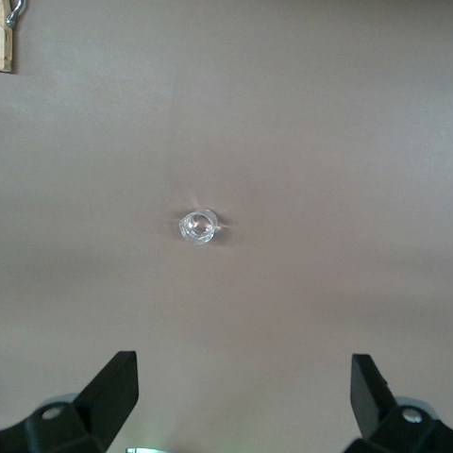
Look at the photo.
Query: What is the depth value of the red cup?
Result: I can't see the red cup here.
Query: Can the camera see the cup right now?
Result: Yes
